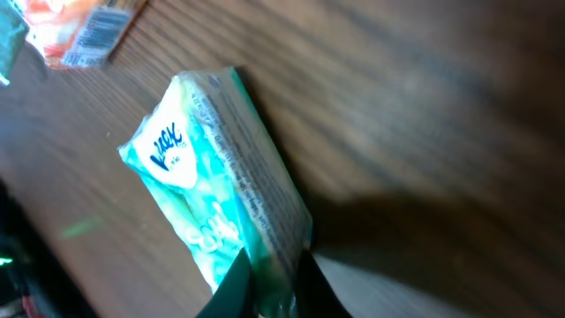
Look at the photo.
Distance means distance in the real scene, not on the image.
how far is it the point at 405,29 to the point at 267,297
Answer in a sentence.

In the real scene, the point at 405,29 and the point at 267,297 are separated by 7.5 cm, point to point.

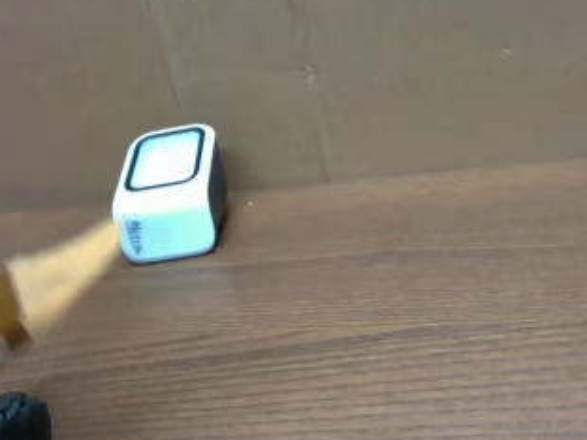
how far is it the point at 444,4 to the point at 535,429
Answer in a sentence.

In the real scene, the point at 444,4 and the point at 535,429 are separated by 39.3 cm, point to point.

